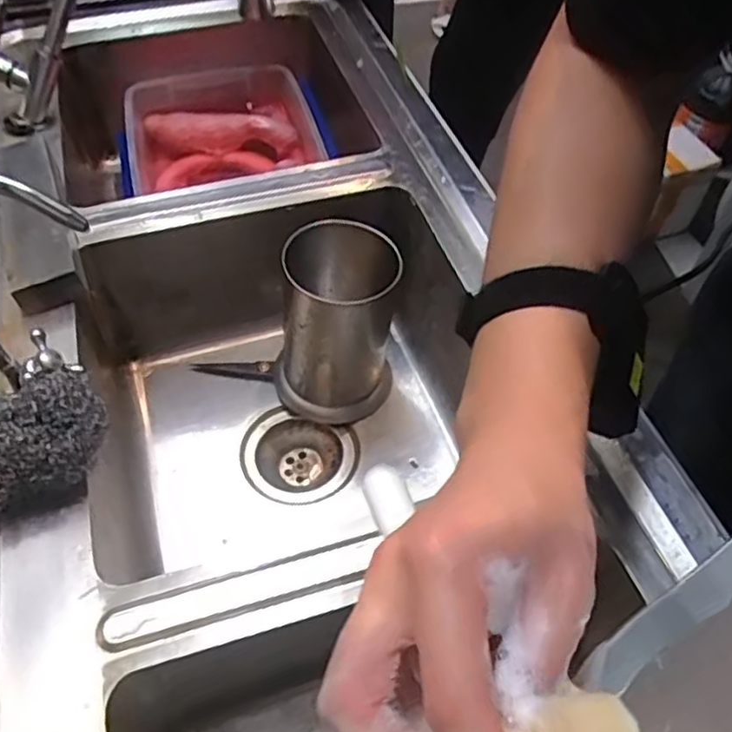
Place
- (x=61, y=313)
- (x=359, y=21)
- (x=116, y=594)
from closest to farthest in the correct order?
(x=116, y=594) → (x=61, y=313) → (x=359, y=21)

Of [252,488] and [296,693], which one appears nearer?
[296,693]

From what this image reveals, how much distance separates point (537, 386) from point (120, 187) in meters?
0.78

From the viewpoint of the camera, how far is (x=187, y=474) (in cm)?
83.6

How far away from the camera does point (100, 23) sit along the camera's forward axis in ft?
2.65

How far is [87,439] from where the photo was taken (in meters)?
0.40

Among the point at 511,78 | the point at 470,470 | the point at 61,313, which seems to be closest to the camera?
the point at 470,470

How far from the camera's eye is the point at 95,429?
0.41 metres

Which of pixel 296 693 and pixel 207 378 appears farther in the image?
pixel 207 378

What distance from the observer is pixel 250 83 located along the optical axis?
0.86 m

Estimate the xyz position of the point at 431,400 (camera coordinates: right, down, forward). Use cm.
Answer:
(6.5, 3.5, 65.6)

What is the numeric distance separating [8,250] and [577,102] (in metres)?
0.45

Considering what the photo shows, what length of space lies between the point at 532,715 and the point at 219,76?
0.85 metres

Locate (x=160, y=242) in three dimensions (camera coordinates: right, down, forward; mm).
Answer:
(-183, -109, 593)

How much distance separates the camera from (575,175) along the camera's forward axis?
30.6 cm

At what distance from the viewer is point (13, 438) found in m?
0.39

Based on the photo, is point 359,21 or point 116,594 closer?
point 116,594

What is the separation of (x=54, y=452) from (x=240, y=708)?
0.23m

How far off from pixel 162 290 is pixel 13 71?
0.885 feet

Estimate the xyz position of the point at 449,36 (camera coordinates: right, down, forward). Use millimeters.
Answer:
(146, -577, 1200)

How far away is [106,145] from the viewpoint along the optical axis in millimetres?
891

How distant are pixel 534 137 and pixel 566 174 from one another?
0.03m

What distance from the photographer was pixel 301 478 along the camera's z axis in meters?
0.64
